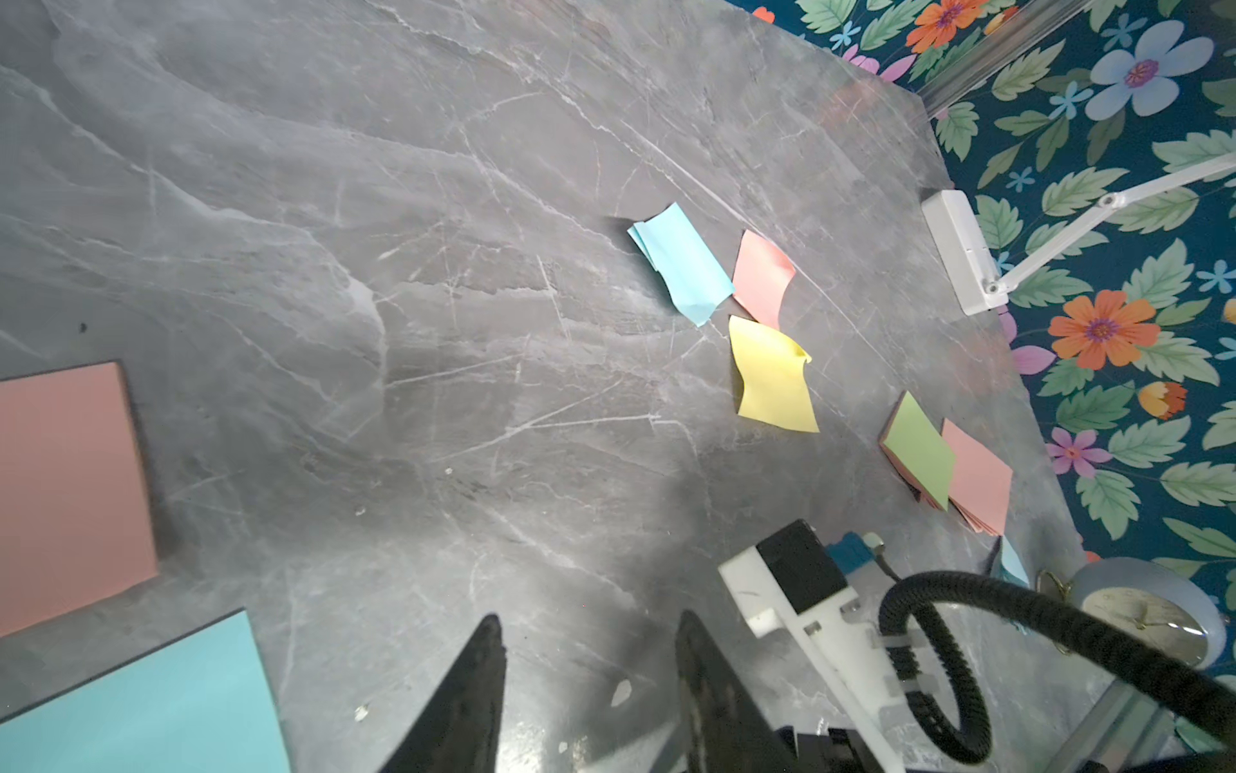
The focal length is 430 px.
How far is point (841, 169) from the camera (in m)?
0.47
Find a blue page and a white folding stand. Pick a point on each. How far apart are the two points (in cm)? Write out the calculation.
Blue page: at (671, 245), depth: about 31.0 cm
White folding stand: at (980, 288), depth: about 49.9 cm
Difference in the image plane: about 39.2 cm
Depth difference = 49.9 - 31.0 = 18.9 cm
Distance = sqrt(difference in the image plane^2 + depth difference^2) = sqrt(39.2^2 + 18.9^2) = 43.5 cm
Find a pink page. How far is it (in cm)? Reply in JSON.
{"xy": [766, 272], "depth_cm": 35.3}
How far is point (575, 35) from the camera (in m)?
0.33
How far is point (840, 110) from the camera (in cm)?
50.5
